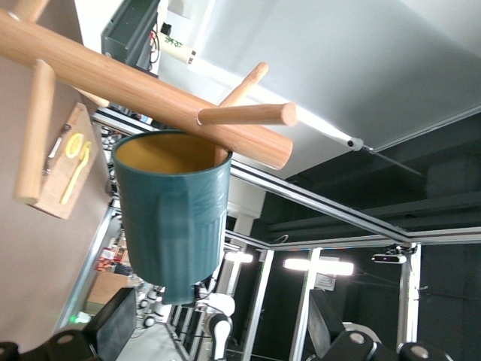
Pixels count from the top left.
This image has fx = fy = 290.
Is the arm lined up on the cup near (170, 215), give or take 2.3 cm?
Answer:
nope
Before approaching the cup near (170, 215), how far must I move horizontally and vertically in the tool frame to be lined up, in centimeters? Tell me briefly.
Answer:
You'd move 3.2 cm left and 4.3 cm up.
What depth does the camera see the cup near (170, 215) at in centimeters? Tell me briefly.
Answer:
The camera is 17.1 cm from the cup near (170, 215).
